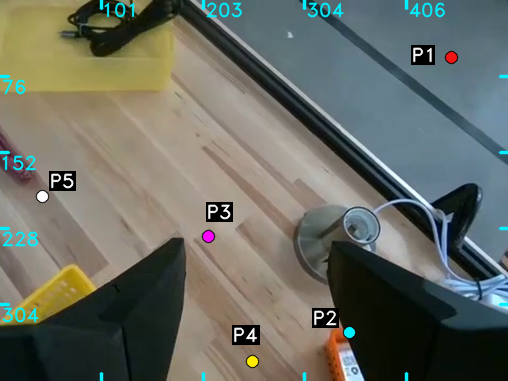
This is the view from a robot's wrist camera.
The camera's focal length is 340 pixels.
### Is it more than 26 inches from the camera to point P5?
nope

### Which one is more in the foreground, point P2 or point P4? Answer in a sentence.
Of point P4 and point P2, the one nearer the lens is point P2.

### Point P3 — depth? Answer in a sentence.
Along the camera's viewing axis, point P3 is 16.3 inches out.

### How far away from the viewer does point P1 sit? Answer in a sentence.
The camera sees point P1 at a depth of 81.0 inches.

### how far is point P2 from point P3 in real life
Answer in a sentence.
The actual distance between point P3 and point P2 is close to 13.1 inches.

